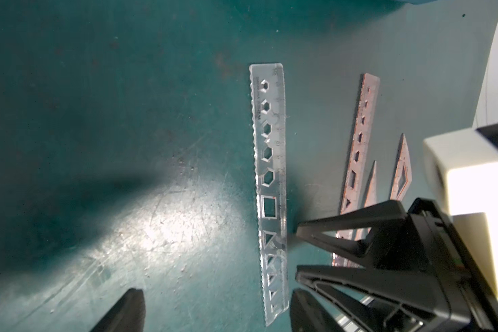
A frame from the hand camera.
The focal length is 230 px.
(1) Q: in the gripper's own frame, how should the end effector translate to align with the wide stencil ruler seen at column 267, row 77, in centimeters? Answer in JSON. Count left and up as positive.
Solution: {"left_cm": -3.4, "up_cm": 7.4}
